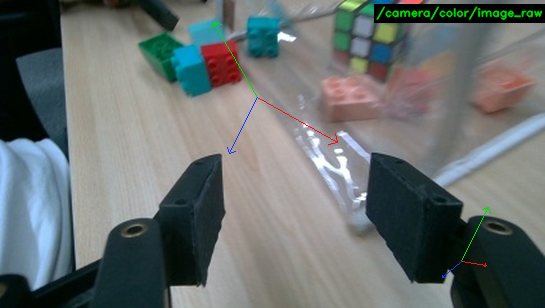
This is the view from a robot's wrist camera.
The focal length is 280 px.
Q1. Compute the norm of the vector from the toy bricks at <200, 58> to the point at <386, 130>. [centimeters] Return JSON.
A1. {"value_cm": 16.3}

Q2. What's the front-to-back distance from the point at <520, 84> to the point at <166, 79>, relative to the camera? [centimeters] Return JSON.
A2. {"value_cm": 5.1}

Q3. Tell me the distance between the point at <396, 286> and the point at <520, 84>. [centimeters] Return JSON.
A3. {"value_cm": 18.5}

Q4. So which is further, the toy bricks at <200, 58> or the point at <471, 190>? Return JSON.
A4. {"value": "toy bricks at <200, 58>"}

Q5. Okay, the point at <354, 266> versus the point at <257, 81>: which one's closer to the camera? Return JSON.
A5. {"value": "point at <354, 266>"}

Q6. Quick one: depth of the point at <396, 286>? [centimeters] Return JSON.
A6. {"value_cm": 15.0}

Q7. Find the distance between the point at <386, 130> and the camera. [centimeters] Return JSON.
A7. {"value_cm": 22.0}

